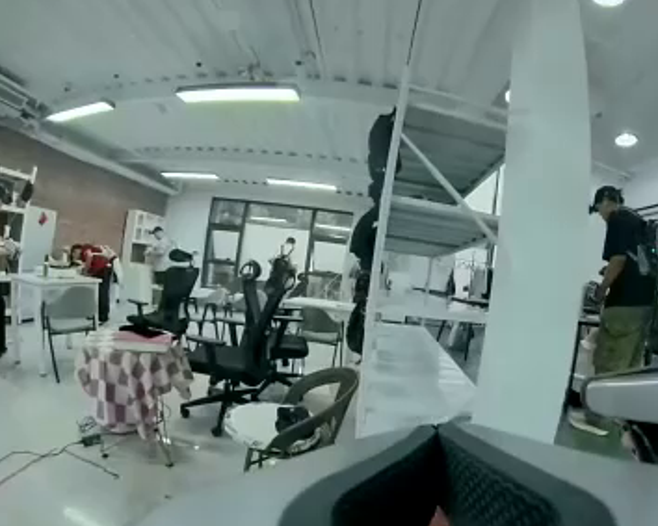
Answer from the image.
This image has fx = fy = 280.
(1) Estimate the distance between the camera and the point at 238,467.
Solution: 139 centimeters
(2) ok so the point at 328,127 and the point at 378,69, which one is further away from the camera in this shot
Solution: the point at 328,127
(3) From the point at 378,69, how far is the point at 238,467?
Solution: 301 centimeters
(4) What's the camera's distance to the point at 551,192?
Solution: 72 centimeters
